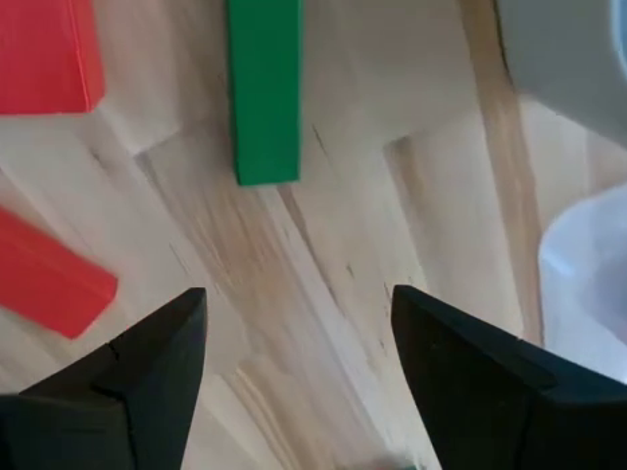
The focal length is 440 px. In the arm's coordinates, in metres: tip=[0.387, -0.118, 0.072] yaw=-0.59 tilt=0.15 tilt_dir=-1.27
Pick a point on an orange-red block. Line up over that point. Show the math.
Orange-red block: at (3, 259)
Where the gripper would land: (266, 186)
Offset right in the image ≈ -0.102 m
Offset up in the image ≈ -0.018 m
Image right, in the arm's axes = (cos(yaw), sin(yaw)) = (cos(-0.59), sin(-0.59)) = (0.831, -0.556)
Image up, in the arm's axes = (-sin(yaw), cos(yaw)) = (0.556, 0.831)
Move = offset right × image right + offset up × image up = -0.102 × (0.831, -0.556) + (-0.018) × (0.556, 0.831) = (-0.095, 0.042) m
New position = tip + move = (0.387, -0.118) + (-0.095, 0.042) = (0.292, -0.076) m
Distance to move = √((-0.095)² + 0.042²) = 0.104 m
Lined up already (within 0.02 m)? 0.104 ≥ 0.02, so no
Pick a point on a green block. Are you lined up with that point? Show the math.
Green block: at (265, 7)
Where the gripper would land: (266, 186)
Offset right in the image ≈ -0.003 m
Offset up in the image ≈ 0.068 m
Image right, in the arm's axes = (cos(yaw), sin(yaw)) = (cos(-0.59), sin(-0.59)) = (0.831, -0.556)
Image up, in the arm's axes = (-sin(yaw), cos(yaw)) = (0.556, 0.831)
Move = offset right × image right + offset up × image up = -0.003 × (0.831, -0.556) + 0.068 × (0.556, 0.831) = (0.035, 0.058) m
New position = tip + move = (0.387, -0.118) + (0.035, 0.058) = (0.422, -0.060) m
Distance to move = √(0.035² + 0.058²) = 0.068 m
Lined up (within 0.02 m)? 0.068 ≥ 0.02, so no
